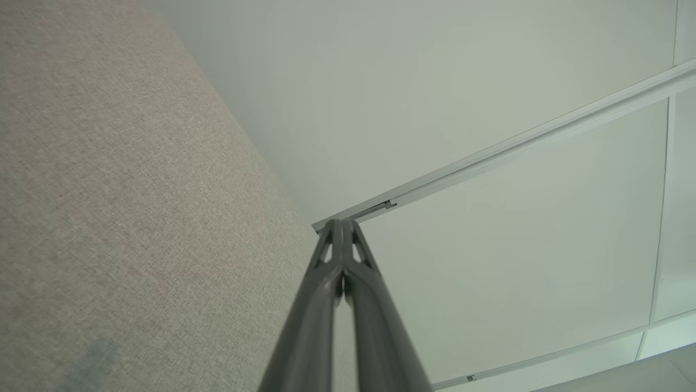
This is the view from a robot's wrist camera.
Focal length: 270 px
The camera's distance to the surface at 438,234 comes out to 33.5 inches.
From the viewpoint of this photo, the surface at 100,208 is 6.2 inches away.
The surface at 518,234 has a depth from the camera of 33.6 inches.
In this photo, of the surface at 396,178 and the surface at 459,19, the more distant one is the surface at 396,178.
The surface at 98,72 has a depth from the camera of 7.7 inches.
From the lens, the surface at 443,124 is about 26.4 inches away.
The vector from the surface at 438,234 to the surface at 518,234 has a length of 10.3 inches.
